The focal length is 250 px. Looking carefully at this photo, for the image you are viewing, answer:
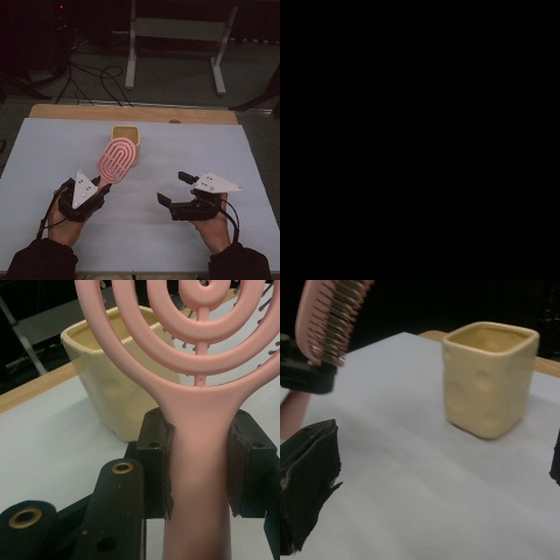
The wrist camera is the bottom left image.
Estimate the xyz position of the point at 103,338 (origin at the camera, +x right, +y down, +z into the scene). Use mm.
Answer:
(-11, -25, 81)

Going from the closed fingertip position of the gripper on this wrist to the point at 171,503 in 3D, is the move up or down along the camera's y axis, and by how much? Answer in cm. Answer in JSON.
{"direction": "down", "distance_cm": 2.3}

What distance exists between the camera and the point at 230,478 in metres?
0.086

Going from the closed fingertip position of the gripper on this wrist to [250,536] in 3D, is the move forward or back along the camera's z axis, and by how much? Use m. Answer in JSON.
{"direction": "forward", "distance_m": 0.065}

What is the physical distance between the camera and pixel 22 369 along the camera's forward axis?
1.728 m

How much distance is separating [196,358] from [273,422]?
0.204 m

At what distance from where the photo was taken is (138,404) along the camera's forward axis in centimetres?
23.4

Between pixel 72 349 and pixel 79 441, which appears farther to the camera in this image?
pixel 79 441

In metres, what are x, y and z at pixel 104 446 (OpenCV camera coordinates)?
(-0.038, 0.028, 0.281)

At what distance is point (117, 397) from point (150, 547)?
0.405 feet

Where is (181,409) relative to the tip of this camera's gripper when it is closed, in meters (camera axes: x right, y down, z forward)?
(-0.010, -0.010, -0.024)

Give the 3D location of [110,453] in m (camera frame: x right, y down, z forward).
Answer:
(-0.030, 0.035, 0.271)

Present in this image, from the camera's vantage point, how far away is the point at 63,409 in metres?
0.349

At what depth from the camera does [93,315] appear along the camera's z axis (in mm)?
78

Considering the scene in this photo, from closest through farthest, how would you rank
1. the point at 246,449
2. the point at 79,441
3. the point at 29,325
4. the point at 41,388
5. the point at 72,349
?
the point at 246,449 → the point at 72,349 → the point at 79,441 → the point at 41,388 → the point at 29,325

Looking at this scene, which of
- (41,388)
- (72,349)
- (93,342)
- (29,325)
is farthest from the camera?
(29,325)

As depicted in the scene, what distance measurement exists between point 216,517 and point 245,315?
7.0cm

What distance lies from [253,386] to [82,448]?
0.764 feet

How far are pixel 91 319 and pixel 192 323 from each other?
31mm

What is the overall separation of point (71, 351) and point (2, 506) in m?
0.161

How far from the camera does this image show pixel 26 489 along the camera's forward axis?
0.867ft

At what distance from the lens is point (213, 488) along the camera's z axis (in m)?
0.088

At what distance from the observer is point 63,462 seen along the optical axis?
27.8 cm

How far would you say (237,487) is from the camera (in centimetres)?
7.8

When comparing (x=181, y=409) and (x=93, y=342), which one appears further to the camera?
(x=93, y=342)

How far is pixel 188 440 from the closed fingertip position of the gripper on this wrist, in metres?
0.024

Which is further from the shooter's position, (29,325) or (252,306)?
(29,325)
